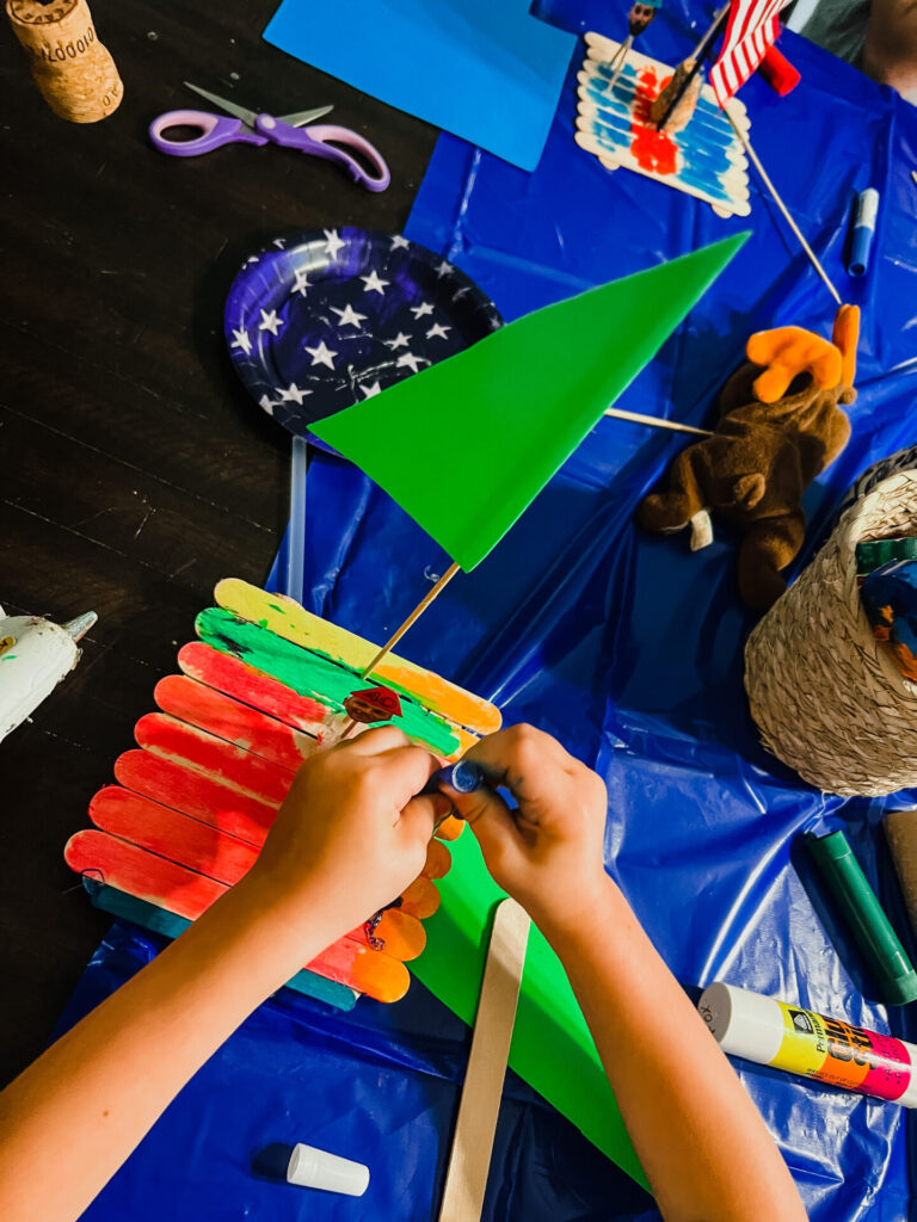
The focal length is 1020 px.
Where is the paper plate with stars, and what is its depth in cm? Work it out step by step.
Position in the image: (345, 319)
Edge pixels: (227, 344), (479, 290)
Span in the image = sqrt((479 - 227)^2 + (344 - 290)^2) = 258 px
Physical span: about 14.9 cm
Depth = focal length * physical span / span in the image = 1020 * 14.9 / 258 = 58.9 cm
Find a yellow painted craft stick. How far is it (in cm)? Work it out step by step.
Position in the image: (356, 653)
Edge pixels: (216, 587), (498, 723)
Span in the image = sqrt((498 - 216)^2 + (723 - 587)^2) = 313 px
Physical span: about 15.8 cm
Depth = focal length * physical span / span in the image = 1020 * 15.8 / 313 = 51.5 cm
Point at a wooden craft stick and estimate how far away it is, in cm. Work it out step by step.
Position in the image: (205, 893)
Edge pixels: (68, 841), (406, 987)
Span in the image = sqrt((406 - 68)^2 + (987 - 841)^2) = 368 px
Physical span: about 15.6 cm
Depth = focal length * physical span / span in the image = 1020 * 15.6 / 368 = 43.2 cm
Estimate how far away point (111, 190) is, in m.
0.58
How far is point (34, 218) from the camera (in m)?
0.56
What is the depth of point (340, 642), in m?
0.51
